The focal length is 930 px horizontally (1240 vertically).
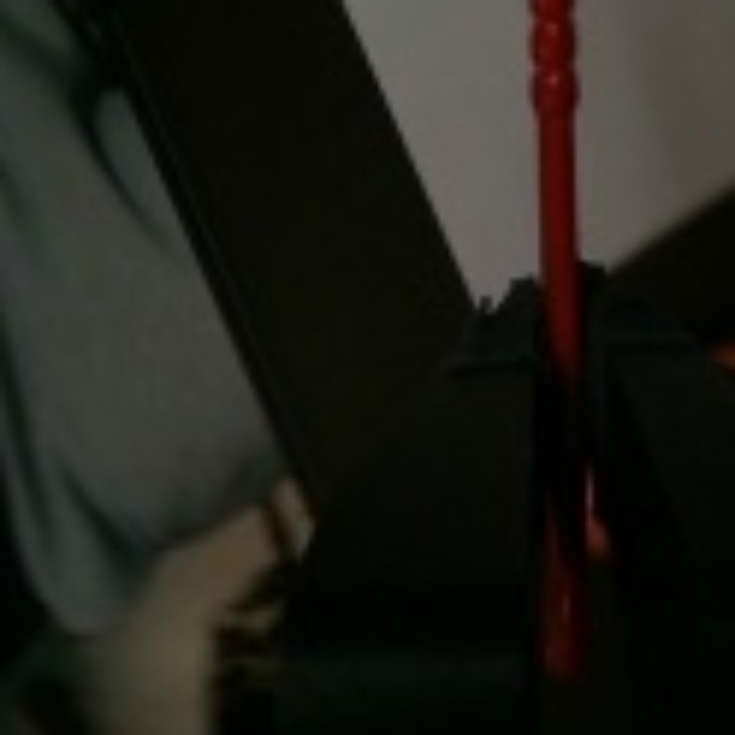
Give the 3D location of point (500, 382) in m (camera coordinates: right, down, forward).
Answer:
(0.016, 0.001, 0.108)

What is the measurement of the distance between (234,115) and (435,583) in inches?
10.45

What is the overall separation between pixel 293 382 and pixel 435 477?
28.1 cm

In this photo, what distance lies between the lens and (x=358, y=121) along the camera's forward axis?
0.950 feet

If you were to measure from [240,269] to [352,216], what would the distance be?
0.067 meters

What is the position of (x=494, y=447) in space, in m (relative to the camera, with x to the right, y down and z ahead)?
(0.013, 0.006, 0.095)

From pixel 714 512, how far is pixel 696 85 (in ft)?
0.507

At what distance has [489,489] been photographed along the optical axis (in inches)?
3.48

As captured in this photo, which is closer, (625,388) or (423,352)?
(625,388)

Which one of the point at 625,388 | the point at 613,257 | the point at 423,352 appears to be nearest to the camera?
the point at 625,388

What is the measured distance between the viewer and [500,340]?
119mm

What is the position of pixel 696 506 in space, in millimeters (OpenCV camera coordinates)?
(29, 9, 81)

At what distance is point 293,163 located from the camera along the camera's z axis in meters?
0.317

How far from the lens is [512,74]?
24.6 cm

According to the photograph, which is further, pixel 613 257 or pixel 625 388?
pixel 613 257

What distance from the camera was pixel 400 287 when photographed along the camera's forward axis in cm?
31.1

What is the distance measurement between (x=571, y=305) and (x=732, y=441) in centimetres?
3.1

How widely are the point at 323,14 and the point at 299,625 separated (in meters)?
0.225

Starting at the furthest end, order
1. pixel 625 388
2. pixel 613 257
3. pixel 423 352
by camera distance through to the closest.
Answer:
pixel 423 352 → pixel 613 257 → pixel 625 388

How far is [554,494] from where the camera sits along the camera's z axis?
0.376 ft

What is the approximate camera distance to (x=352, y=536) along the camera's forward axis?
0.083 m

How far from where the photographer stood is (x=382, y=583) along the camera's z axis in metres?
0.077
